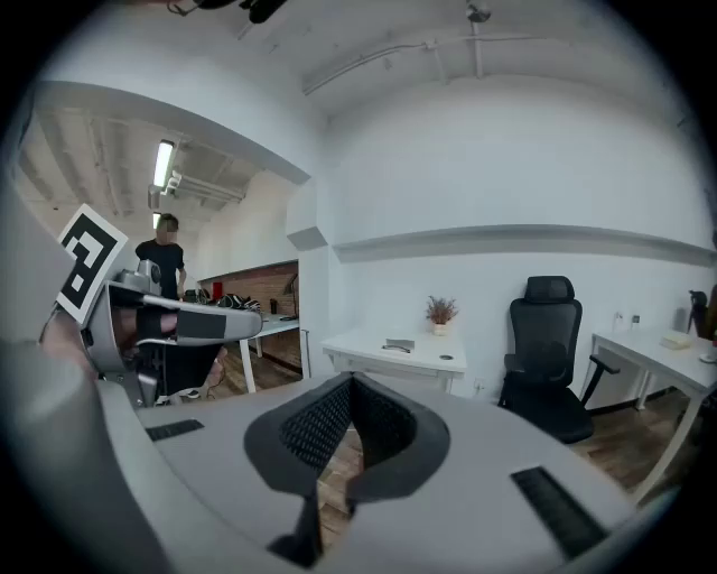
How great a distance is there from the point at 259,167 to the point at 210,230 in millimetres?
2470

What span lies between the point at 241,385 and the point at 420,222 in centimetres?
232.1

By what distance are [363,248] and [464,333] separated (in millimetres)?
1064

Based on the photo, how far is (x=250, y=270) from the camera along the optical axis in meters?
2.394

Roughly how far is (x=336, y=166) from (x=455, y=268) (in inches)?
55.31

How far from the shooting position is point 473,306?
1.053 m

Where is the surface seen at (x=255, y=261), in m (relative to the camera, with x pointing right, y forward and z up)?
(-1.394, 2.118, 0.346)

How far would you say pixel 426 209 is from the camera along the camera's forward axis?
3.501ft

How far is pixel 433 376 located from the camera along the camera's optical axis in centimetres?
67.7

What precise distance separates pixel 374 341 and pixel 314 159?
66.53 inches

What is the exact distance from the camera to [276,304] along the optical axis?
2051mm

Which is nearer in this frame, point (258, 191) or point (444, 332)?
point (444, 332)

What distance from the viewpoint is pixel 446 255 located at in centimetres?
114.4

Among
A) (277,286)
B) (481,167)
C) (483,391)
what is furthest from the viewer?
(277,286)

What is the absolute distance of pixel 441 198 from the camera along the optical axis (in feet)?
3.322

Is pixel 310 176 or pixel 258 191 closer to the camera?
pixel 310 176

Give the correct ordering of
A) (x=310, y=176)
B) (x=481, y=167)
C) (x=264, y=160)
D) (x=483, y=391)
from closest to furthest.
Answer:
1. (x=481, y=167)
2. (x=483, y=391)
3. (x=264, y=160)
4. (x=310, y=176)

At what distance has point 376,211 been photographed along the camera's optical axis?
1.241m

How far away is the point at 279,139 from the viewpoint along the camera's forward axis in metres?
1.069

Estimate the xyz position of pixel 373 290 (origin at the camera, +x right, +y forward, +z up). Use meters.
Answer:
(0.140, 1.432, -0.035)

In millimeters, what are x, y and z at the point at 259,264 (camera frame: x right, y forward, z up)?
(-1311, 2074, 307)

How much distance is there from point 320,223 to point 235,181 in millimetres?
2535

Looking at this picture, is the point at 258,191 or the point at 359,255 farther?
the point at 258,191
